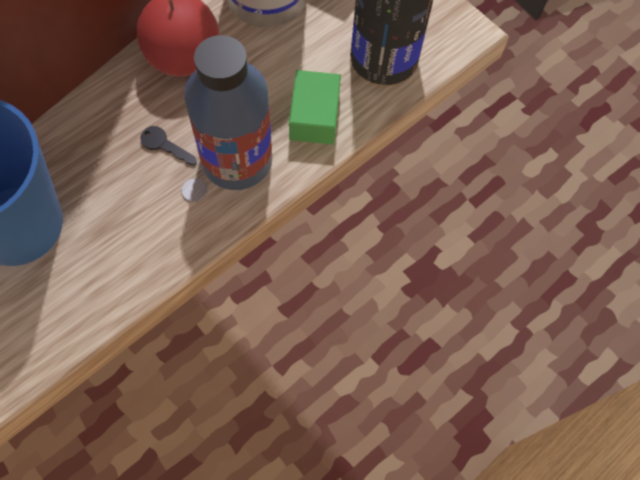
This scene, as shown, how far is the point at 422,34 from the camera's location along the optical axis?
1.687ft

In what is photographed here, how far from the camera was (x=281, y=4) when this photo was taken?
1.824 feet

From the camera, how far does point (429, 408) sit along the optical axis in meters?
1.31

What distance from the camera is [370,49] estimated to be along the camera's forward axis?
51.9 centimetres

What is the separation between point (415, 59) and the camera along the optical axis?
0.54 meters

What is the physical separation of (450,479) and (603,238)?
1.860 feet

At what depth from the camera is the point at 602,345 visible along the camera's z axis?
136.0cm

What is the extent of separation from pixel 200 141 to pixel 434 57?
20.8 centimetres

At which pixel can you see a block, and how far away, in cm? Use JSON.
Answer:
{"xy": [314, 107], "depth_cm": 51.9}

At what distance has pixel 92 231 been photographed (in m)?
0.50

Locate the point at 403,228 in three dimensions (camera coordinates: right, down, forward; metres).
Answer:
(0.165, -0.023, 1.444)

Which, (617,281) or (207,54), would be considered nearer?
(207,54)

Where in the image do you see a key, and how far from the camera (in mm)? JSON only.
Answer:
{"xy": [164, 144], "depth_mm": 529}

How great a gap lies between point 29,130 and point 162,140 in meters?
0.12

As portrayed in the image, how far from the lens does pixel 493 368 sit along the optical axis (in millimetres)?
1338

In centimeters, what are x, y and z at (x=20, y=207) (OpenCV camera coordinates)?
(-17.3, -1.9, 42.2)

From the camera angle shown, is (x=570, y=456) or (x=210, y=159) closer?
(x=210, y=159)

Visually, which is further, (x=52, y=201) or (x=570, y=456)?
(x=570, y=456)

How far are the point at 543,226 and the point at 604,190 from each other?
0.519 ft
